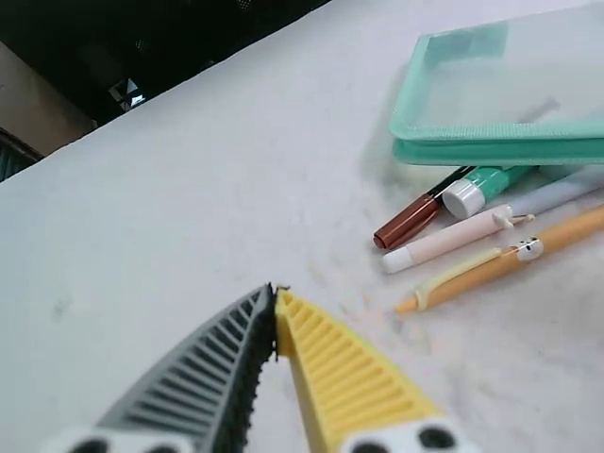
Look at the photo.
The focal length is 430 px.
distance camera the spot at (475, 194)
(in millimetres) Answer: 223 millimetres from the camera.
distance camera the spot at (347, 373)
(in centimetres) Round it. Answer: I'd estimate 10 centimetres.
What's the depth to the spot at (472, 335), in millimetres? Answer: It's about 198 millimetres away.
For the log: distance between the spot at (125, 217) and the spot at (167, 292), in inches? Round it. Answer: Around 4 inches, point to point.
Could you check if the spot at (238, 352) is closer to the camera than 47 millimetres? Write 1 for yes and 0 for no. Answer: 0
